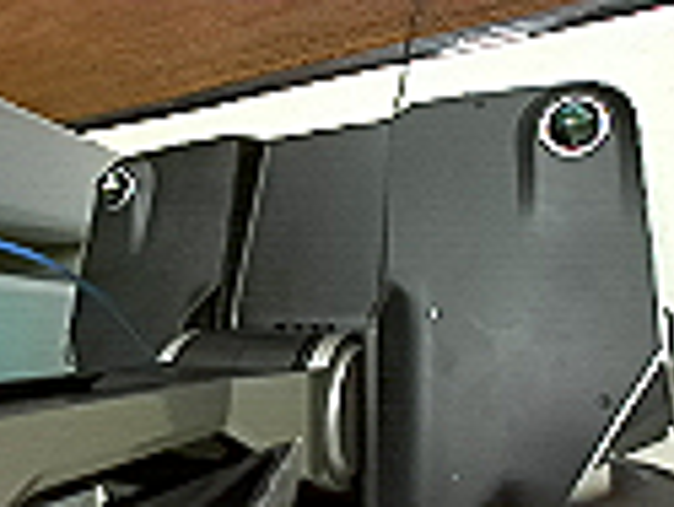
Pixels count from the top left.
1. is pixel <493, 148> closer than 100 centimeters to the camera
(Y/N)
Y
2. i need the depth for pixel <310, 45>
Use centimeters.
It's 88.2 centimeters away.
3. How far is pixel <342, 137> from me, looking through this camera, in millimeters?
Somewhere near 567 millimeters.
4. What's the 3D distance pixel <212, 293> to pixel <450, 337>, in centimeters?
Best guess: 26.3 centimeters.
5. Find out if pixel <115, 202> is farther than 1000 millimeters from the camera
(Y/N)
N
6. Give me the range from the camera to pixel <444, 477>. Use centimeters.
Around 39.2 centimeters.
